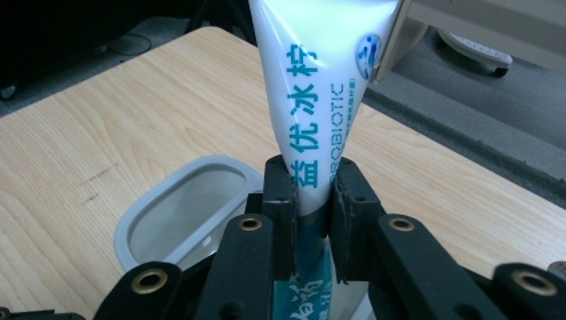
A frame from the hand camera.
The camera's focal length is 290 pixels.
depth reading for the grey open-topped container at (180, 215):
6.9 in
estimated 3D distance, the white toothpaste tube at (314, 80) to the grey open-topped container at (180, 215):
5.2 in
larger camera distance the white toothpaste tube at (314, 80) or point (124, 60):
point (124, 60)
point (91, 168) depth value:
11.4 in
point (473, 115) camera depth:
51.3 in
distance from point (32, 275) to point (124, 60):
55.3 in
